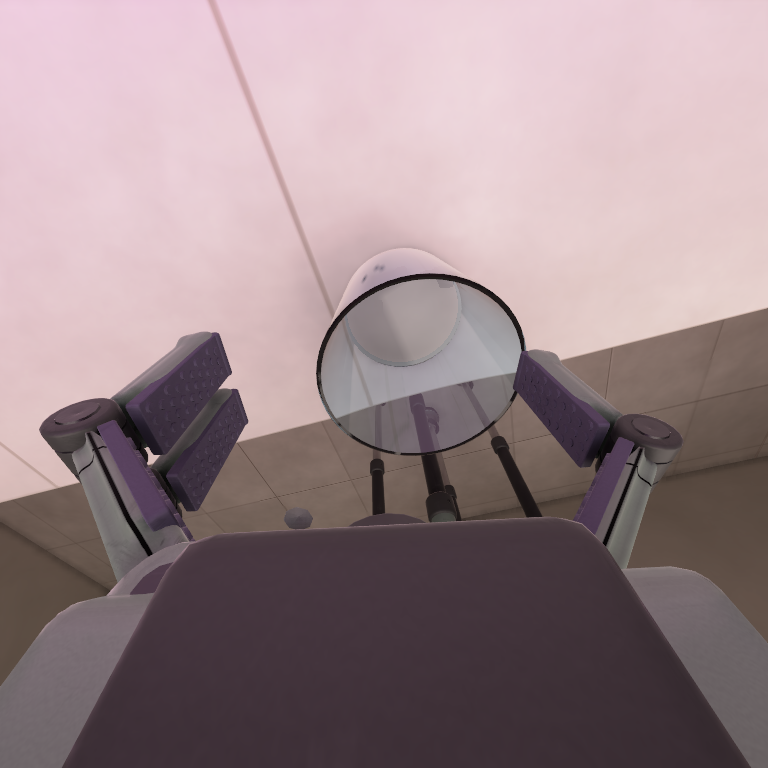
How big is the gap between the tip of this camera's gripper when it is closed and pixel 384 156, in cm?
12.1

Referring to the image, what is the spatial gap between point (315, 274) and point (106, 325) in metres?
0.145

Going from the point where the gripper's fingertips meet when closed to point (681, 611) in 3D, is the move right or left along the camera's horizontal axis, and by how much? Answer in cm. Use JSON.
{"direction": "right", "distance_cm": 3.6}

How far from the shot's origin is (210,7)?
0.440 feet

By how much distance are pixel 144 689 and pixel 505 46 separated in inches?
8.90

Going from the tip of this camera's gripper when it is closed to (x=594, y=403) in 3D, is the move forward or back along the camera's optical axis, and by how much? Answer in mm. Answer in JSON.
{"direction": "back", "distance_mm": 37}

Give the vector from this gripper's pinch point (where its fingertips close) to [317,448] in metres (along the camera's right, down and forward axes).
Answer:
(-0.301, 0.299, 1.285)

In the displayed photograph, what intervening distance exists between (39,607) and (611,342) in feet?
9.001

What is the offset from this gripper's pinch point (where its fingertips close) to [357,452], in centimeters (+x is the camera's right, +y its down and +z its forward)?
(-12.1, 32.3, 130.9)

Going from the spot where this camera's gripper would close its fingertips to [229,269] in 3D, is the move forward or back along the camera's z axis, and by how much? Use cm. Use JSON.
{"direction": "forward", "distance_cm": 5.9}

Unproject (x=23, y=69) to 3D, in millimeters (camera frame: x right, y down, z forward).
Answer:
(-165, -144, 142)

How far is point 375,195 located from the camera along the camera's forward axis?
17.4cm

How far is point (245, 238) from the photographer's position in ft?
0.599

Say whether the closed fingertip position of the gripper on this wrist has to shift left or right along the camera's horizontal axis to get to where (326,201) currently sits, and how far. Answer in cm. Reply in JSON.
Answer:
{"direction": "left", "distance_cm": 3.0}

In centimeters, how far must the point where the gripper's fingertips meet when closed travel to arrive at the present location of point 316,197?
11.3

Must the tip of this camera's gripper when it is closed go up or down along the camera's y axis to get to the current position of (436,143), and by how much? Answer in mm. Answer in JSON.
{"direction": "up", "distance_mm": 122}

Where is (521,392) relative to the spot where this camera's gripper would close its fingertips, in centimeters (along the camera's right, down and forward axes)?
(6.0, 0.8, -0.3)

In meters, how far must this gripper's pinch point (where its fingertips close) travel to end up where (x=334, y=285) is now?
0.094

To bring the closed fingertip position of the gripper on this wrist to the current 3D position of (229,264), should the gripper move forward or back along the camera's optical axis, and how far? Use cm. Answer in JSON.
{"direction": "forward", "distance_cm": 5.7}

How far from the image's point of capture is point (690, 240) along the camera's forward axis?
0.194 meters
